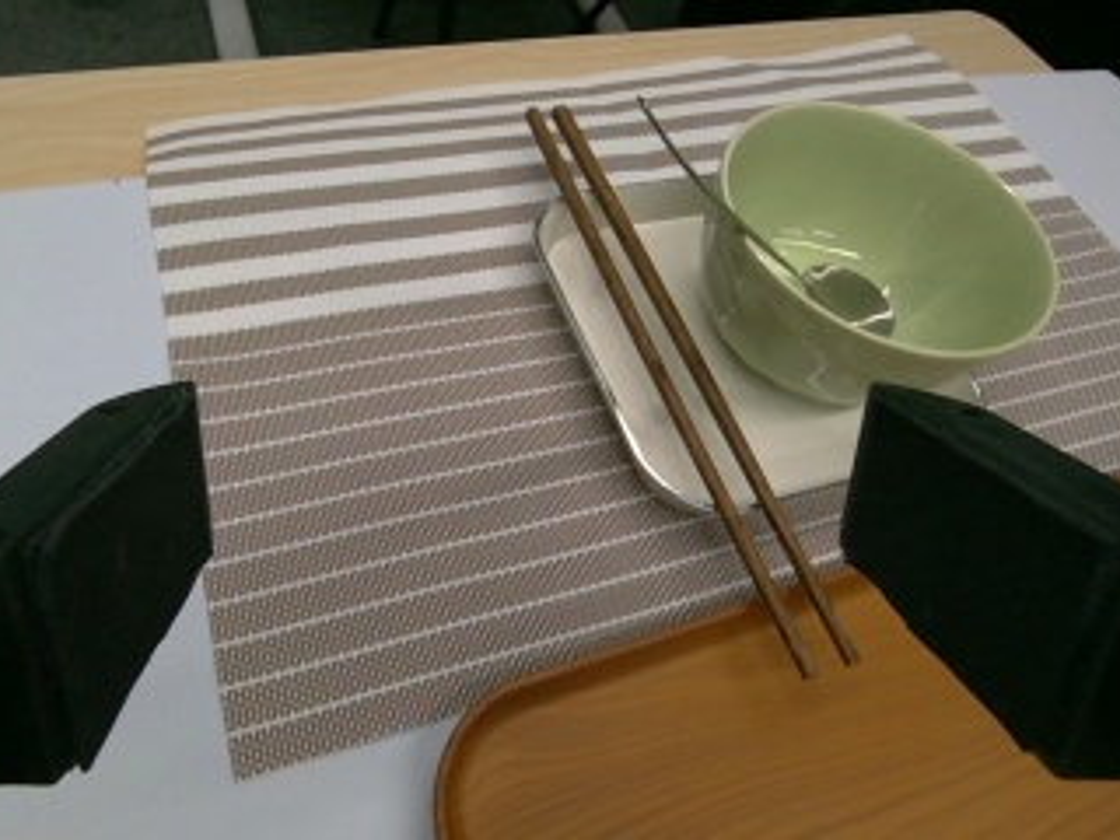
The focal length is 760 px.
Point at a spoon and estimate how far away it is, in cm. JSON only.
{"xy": [838, 288], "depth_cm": 31.0}
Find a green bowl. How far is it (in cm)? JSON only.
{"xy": [862, 194], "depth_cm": 31.0}
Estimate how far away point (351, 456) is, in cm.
25.8
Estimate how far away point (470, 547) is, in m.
0.248
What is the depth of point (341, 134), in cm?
34.5
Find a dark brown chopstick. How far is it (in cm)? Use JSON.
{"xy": [575, 138], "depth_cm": 32.7}
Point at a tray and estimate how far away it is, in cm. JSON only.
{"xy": [803, 432], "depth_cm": 29.0}
